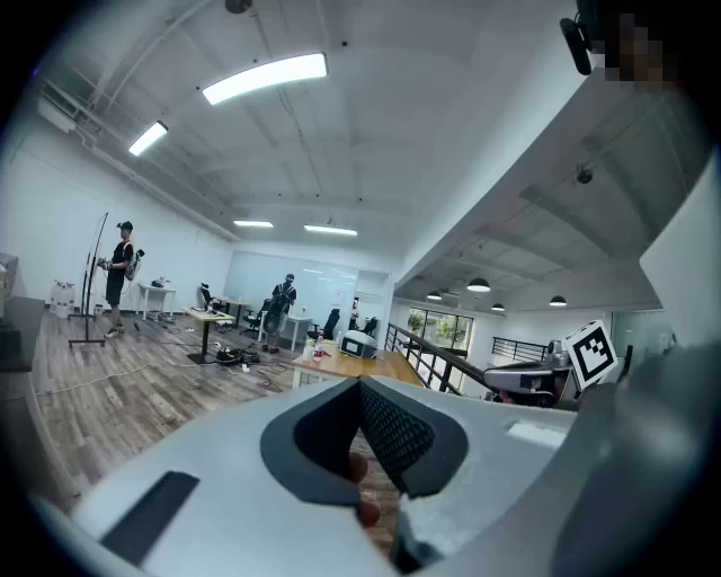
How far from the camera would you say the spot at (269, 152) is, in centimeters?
Approximately 254 centimeters.
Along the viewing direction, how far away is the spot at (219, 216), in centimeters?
Approximately 411 centimeters.
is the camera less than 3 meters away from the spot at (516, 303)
No.
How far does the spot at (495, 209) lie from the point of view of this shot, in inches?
Approximately 41 inches.
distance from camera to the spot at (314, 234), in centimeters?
Approximately 500 centimeters.
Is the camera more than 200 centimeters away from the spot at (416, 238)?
Yes.
